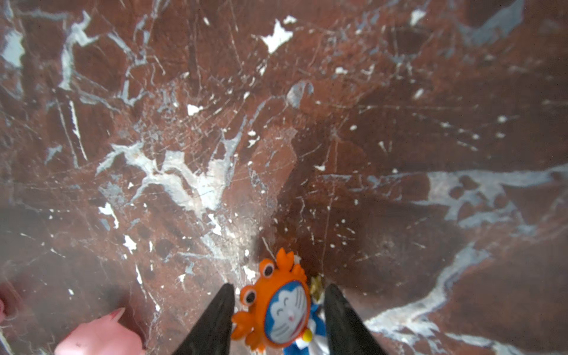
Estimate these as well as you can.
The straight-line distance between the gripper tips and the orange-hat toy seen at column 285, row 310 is 12 mm.
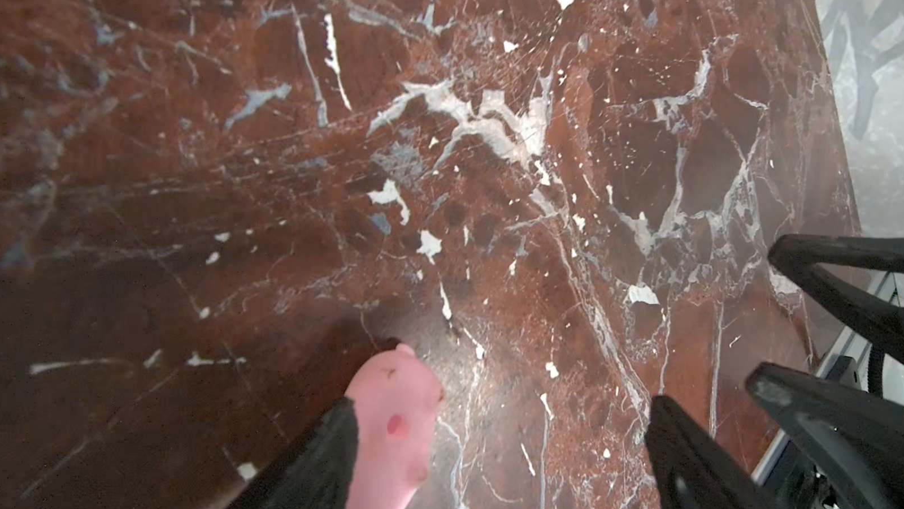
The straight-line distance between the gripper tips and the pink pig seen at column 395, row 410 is 41 mm.
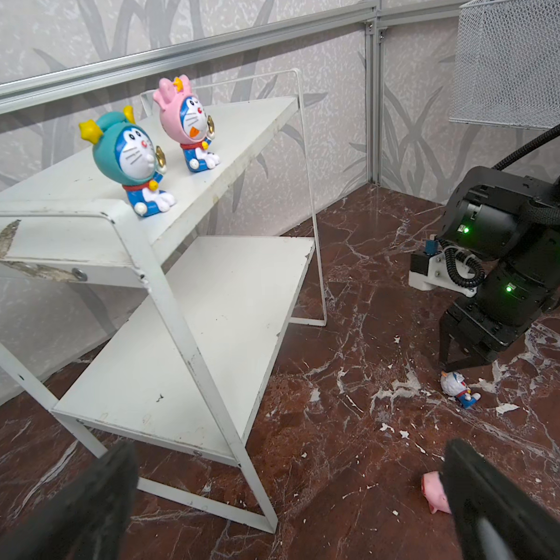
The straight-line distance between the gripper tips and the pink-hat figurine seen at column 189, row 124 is 181 mm.
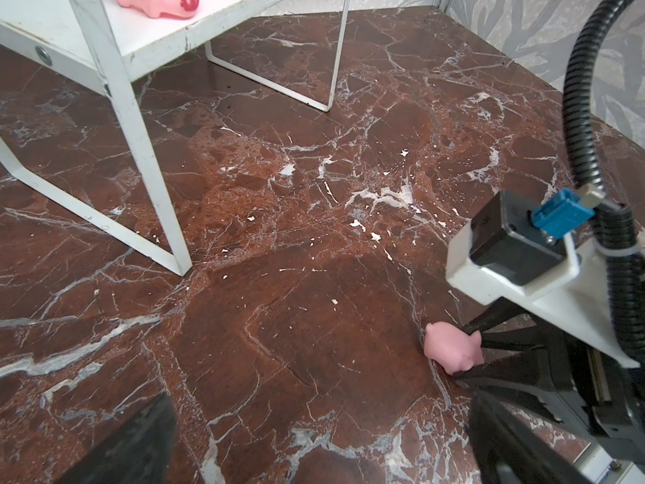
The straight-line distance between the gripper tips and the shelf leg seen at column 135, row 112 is 152 mm.
